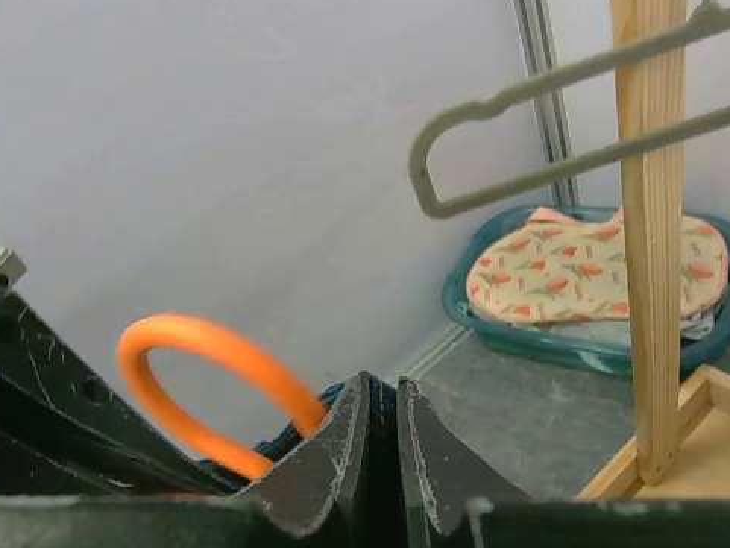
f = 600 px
Estimate the distance from the camera to pixel (659,433).
a: 107.6 cm
b: 55.7 cm
Answer:
b
How much farther into the scene does pixel (443,37) lie than pixel (630,495)?
a: 22.1 cm
b: 15.2 cm
Answer:
b
Which one is more in the foreground, pixel (64,154) or pixel (627,386)?
a: pixel (627,386)
b: pixel (64,154)
Answer:
b
Compared with pixel (445,340), is pixel (40,170) closer to the camera?
a: Yes
b: No
Answer:
a
